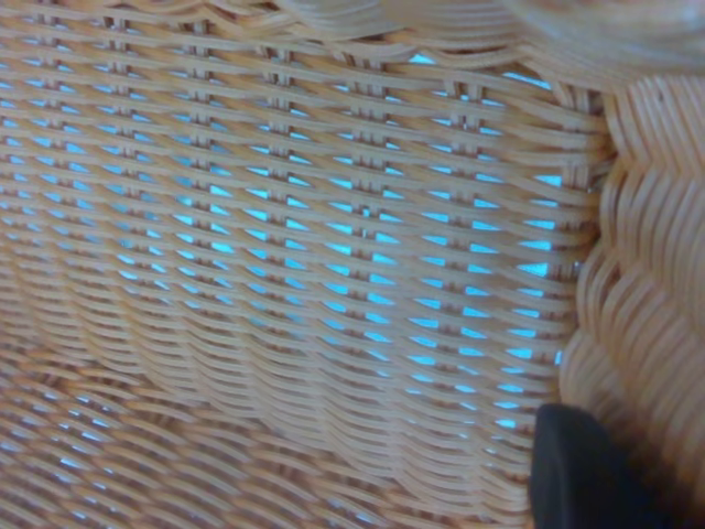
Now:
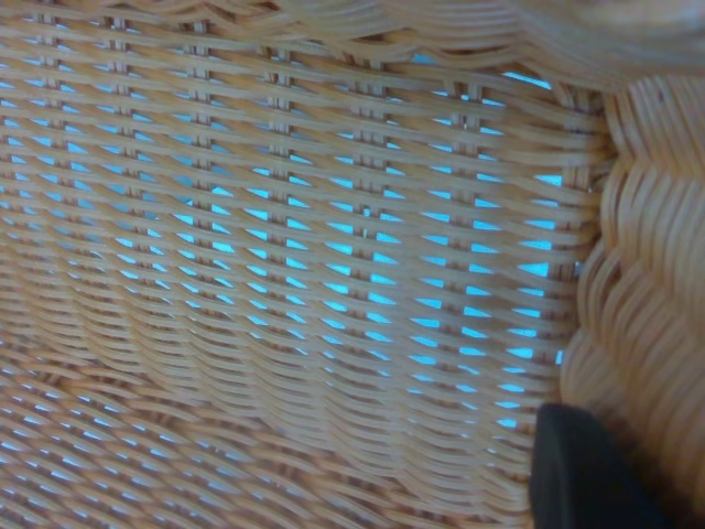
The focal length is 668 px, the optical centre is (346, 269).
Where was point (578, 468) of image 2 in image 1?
on the gripper
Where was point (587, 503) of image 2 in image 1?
on the gripper
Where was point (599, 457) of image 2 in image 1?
on the gripper
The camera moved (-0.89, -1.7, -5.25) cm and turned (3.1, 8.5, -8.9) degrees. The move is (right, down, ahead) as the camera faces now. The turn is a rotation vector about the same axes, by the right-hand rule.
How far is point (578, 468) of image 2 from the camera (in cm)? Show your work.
Same point in image 1: it moves with the camera, so can't triangulate
Depth ≈ 9.9 cm
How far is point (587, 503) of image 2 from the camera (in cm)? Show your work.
Same point in image 1: it moves with the camera, so can't triangulate
Depth ≈ 9.0 cm
